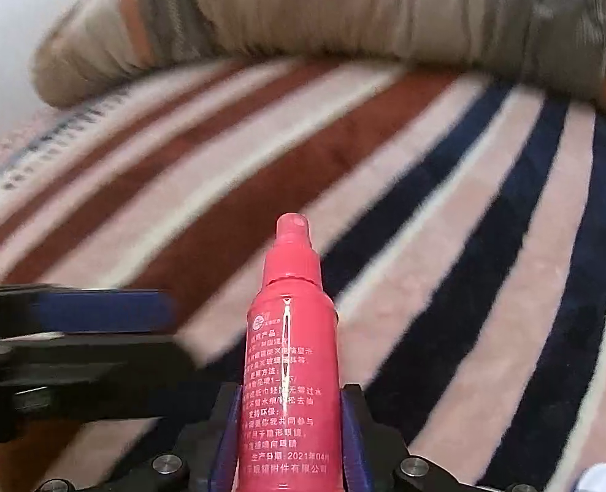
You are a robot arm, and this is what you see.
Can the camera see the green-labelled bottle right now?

no

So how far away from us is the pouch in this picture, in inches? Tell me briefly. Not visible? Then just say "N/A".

N/A

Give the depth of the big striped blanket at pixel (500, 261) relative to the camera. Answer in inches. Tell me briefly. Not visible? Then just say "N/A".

Roughly 8.0 inches from the viewpoint.

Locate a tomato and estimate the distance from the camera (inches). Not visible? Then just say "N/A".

N/A

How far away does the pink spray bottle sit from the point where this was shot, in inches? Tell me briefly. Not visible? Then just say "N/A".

Depth: 3.9 inches.

